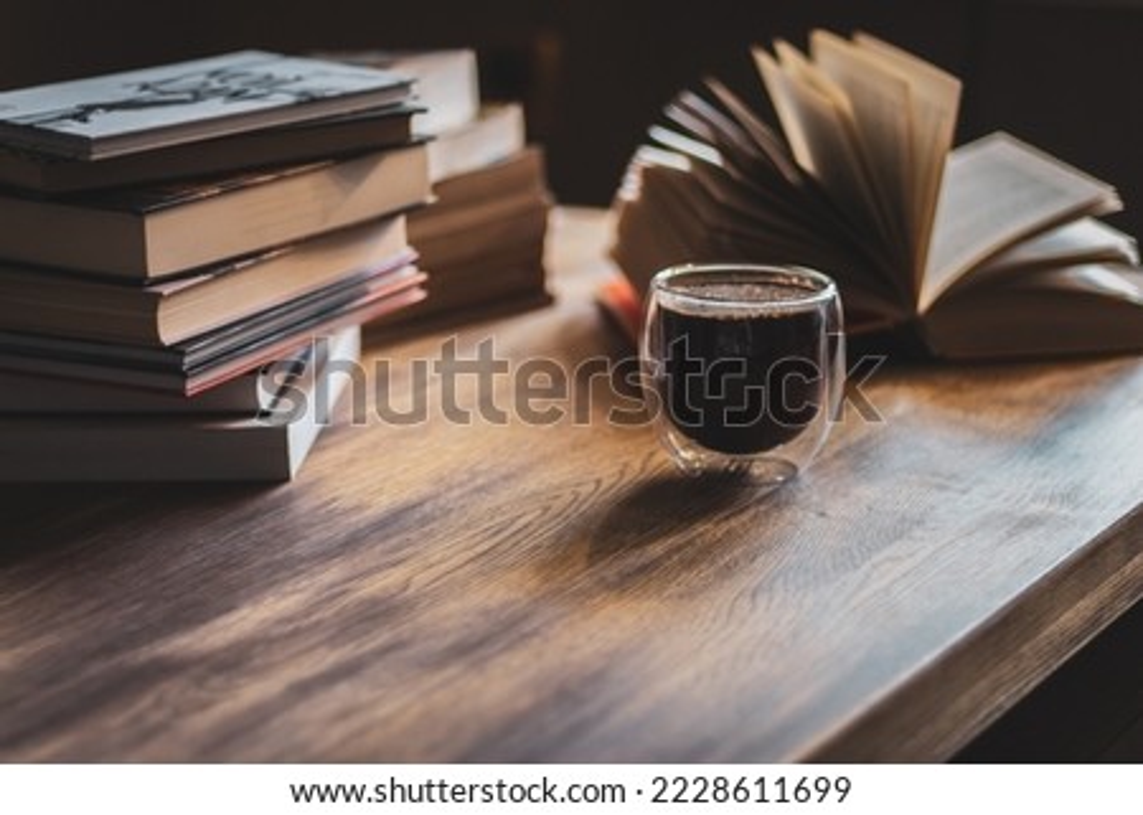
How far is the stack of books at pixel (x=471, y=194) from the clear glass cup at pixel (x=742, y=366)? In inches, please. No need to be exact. Approx. 12 in.
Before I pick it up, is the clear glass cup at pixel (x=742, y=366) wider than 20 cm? No.
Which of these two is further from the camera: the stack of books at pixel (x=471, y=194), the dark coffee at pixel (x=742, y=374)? The stack of books.
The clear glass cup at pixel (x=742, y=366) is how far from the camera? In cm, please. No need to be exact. Approx. 114 cm.
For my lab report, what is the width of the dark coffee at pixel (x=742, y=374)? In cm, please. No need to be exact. Approx. 7 cm.
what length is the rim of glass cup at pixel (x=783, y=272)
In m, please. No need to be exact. Approx. 0.08 m.
